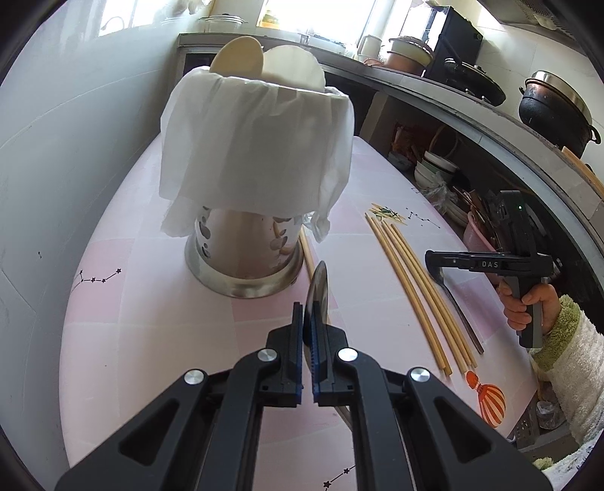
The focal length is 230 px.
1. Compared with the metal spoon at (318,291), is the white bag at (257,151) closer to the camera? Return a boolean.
True
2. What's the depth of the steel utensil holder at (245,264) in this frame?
Approximately 181 millimetres.
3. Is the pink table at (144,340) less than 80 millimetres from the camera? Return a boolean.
False
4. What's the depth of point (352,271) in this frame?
Approximately 252 millimetres.
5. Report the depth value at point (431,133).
Approximately 951 millimetres.
